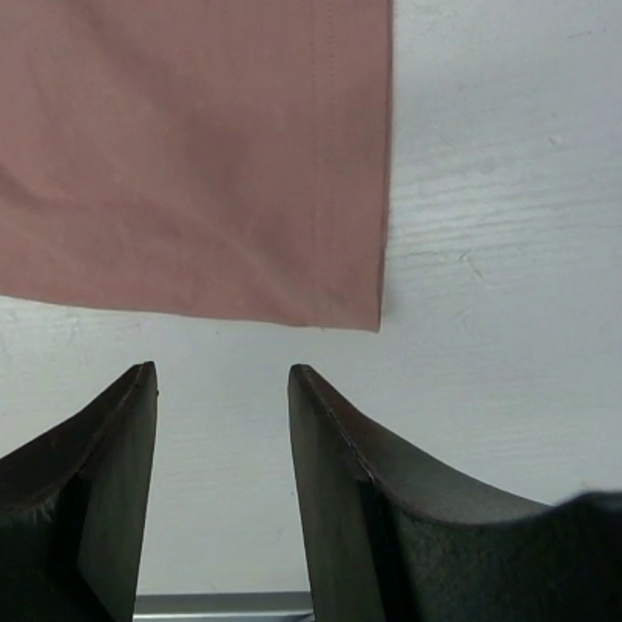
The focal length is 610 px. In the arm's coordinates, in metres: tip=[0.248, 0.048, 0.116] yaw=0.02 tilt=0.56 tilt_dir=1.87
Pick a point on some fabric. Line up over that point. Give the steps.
Fabric: pixel (88, 114)
Where the gripper would land: (268, 263)
Offset right in the image ≈ -0.070 m
Offset up in the image ≈ 0.057 m
Image right, in the arm's axes = (cos(yaw), sin(yaw)) = (cos(0.02), sin(0.02)) = (1.000, 0.020)
Image up, in the arm's axes = (-sin(yaw), cos(yaw)) = (-0.020, 1.000)
Move = offset right × image right + offset up × image up = -0.070 × (1.000, 0.020) + 0.057 × (-0.020, 1.000) = (-0.071, 0.056) m
Target = tip + move = (0.248, 0.048) + (-0.071, 0.056) = (0.177, 0.104) m
Length of the move = √((-0.071)² + 0.056²) = 0.090 m
Lined up already (within 0.02 m)? 0.090 ≥ 0.02, so no
